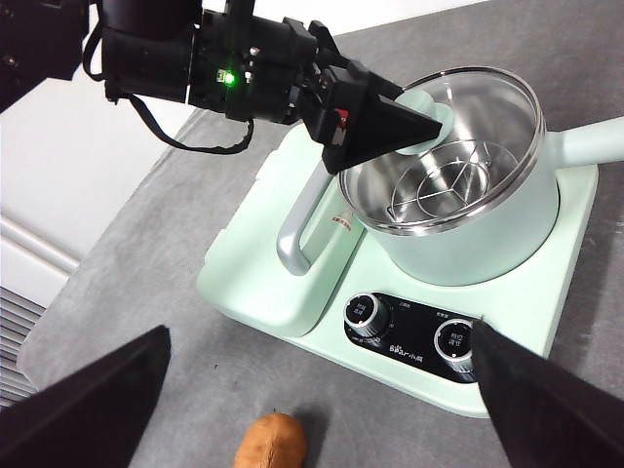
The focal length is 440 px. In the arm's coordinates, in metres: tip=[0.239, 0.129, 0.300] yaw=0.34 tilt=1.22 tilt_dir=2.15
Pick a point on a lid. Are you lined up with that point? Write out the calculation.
Lid: at (423, 189)
Where the gripper would land if lowered straight down: below the picture
Error right in the picture ≈ 0.004 m
Error up in the picture ≈ 0.229 m
Picture right, in the arm's axes = (cos(yaw), sin(yaw)) = (cos(0.34), sin(0.34)) = (0.943, 0.333)
Picture up, in the arm's axes = (-sin(yaw), cos(yaw)) = (-0.333, 0.943)
Move = error right * picture right + error up * picture up = 0.004 * (0.943, 0.333) + 0.229 * (-0.333, 0.943) = (-0.072, 0.217) m
Goal = tip + move = (0.239, 0.129) + (-0.072, 0.217) = (0.167, 0.346) m
Distance to move = sqrt((-0.072)^2 + 0.217^2) = 0.229 m
Lined up (within 0.02 m)? 0.229 >= 0.02, so no
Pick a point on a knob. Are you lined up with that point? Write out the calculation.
Knob: at (367, 317)
Where the gripper would land if lowered straight down: below the picture
Error right in the picture ≈ -0.073 m
Error up in the picture ≈ 0.141 m
Picture right, in the arm's axes = (cos(yaw), sin(yaw)) = (cos(0.34), sin(0.34)) = (0.943, 0.333)
Picture up, in the arm's axes = (-sin(yaw), cos(yaw)) = (-0.333, 0.943)
Move = error right * picture right + error up * picture up = -0.073 * (0.943, 0.333) + 0.141 * (-0.333, 0.943) = (-0.116, 0.109) m
Goal = tip + move = (0.239, 0.129) + (-0.116, 0.109) = (0.123, 0.238) m
Distance to move = sqrt((-0.116)^2 + 0.109^2) = 0.159 m
Lined up (within 0.02 m)? 0.159 >= 0.02, so no
